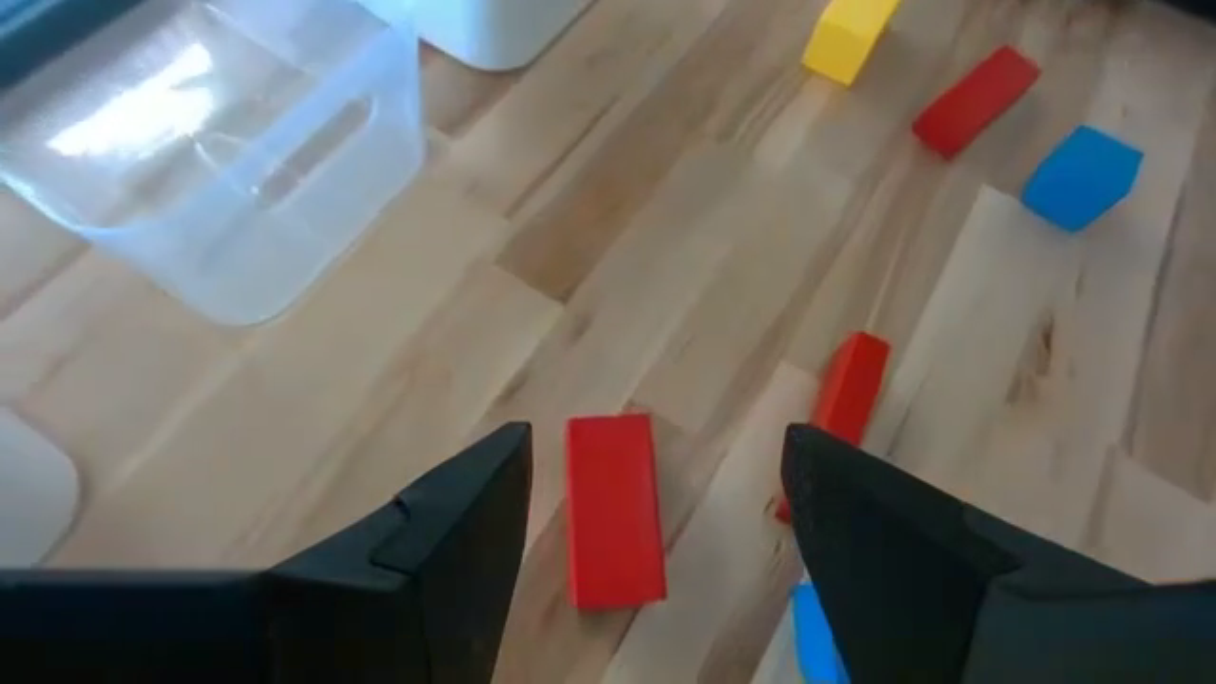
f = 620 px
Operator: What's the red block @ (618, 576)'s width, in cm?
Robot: 2.9 cm
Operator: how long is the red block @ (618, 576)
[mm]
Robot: 60 mm
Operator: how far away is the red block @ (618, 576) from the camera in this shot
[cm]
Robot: 19.0 cm
